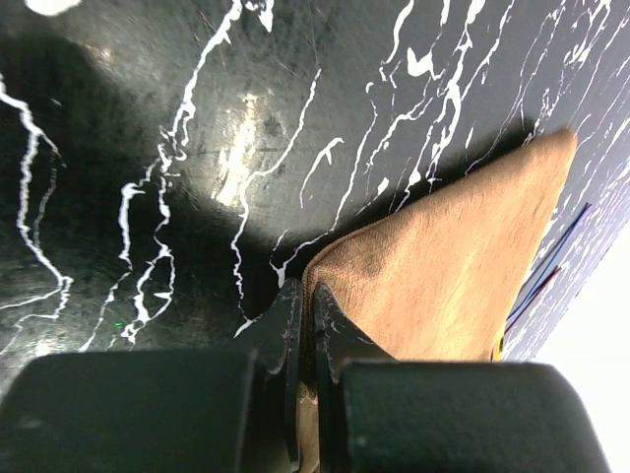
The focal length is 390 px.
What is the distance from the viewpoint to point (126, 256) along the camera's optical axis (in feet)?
0.342

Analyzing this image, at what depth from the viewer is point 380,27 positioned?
0.396 feet

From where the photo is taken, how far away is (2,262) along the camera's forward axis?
8.6 centimetres

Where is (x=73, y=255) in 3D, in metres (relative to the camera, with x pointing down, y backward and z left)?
(0.004, -0.095, 0.061)

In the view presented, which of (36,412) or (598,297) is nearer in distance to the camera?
(36,412)

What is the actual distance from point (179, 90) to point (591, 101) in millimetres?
294

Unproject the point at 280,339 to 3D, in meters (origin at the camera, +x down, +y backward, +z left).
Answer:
(0.023, -0.088, 0.008)

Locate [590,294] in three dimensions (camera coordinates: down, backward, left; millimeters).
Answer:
(100, -704, -508)

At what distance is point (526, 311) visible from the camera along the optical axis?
478 mm

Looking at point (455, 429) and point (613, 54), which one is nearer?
point (455, 429)

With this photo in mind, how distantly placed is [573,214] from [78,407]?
461 millimetres

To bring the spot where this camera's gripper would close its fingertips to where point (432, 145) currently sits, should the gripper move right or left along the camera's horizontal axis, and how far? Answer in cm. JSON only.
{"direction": "right", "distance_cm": 5.4}

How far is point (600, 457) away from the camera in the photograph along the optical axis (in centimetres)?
2.9

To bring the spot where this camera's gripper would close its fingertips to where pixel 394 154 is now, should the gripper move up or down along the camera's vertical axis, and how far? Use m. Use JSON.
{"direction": "up", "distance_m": 0.054}

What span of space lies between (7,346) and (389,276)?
0.453 feet

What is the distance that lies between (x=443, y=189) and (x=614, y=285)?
2.249ft

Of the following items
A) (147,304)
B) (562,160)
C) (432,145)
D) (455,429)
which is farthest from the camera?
(562,160)

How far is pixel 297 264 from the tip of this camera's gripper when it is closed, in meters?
0.011

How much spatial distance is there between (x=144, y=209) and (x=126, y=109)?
1.02 inches

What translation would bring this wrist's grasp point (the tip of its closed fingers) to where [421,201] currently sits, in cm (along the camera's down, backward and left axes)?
(-3.7, -3.1, -5.2)

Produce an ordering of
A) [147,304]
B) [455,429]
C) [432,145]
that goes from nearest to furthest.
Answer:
[455,429] < [147,304] < [432,145]

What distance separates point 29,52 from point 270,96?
0.055 metres

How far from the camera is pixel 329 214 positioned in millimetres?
149

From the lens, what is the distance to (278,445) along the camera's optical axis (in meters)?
0.060

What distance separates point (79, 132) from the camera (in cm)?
8.3

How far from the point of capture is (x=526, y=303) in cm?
44.7

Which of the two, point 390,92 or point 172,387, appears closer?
point 172,387
